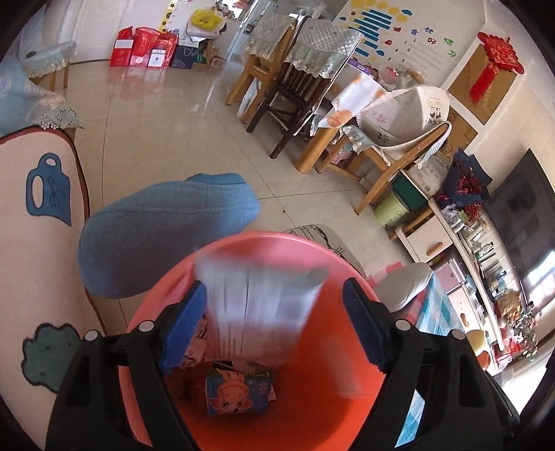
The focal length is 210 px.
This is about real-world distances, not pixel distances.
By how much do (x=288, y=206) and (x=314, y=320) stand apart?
907mm

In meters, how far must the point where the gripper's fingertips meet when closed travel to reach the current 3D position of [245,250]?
0.047

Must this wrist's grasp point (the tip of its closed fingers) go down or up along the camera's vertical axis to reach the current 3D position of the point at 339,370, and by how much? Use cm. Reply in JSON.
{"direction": "down", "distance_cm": 12.3}

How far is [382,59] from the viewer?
1.358 meters

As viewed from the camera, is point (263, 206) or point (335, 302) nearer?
point (335, 302)

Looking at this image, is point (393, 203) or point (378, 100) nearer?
point (378, 100)

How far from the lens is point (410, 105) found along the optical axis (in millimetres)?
925

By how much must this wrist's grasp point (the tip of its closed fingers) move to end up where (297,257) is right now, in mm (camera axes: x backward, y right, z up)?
(-66, 22, 6)

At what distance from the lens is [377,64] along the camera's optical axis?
4.650ft

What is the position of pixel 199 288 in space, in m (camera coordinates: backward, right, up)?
(-0.105, -0.039, -0.033)

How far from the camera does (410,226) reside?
1327 mm

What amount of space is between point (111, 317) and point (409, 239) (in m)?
1.708

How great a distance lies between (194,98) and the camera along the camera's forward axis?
146.9 cm

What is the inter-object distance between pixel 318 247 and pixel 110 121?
1361 millimetres

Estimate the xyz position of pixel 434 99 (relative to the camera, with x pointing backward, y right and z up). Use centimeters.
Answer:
(-80.9, 93.7, 74.3)

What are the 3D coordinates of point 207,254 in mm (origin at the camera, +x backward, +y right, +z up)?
(-140, -46, -19)

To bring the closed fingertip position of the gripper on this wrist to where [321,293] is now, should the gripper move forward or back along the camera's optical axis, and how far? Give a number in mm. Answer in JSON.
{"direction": "forward", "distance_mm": 80}

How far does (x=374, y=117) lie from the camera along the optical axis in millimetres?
1123

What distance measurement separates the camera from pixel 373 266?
1141 millimetres

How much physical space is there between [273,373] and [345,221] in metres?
1.159

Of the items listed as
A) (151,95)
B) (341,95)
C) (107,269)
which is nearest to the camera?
(107,269)

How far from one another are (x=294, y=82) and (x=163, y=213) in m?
1.264

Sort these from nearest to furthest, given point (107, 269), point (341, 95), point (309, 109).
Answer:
1. point (107, 269)
2. point (341, 95)
3. point (309, 109)

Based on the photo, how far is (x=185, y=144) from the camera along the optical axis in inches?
40.73

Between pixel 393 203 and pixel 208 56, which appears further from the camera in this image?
pixel 208 56

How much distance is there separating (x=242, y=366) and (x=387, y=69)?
172.3 cm

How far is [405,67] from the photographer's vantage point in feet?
4.046
